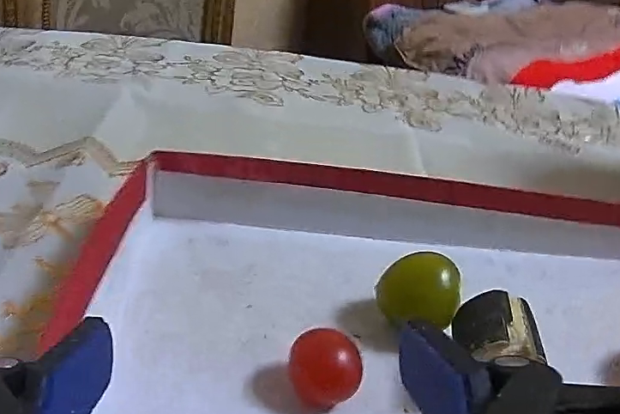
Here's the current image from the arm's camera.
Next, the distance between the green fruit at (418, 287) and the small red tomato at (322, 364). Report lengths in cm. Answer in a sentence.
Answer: In the real scene, the green fruit at (418, 287) and the small red tomato at (322, 364) are separated by 5.7 centimetres, point to point.
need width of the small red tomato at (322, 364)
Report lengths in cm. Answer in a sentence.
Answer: For the small red tomato at (322, 364), the width is 2.5 centimetres.
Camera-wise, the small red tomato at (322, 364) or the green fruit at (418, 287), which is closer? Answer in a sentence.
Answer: Of the small red tomato at (322, 364) and the green fruit at (418, 287), the lower depth value goes to the small red tomato.
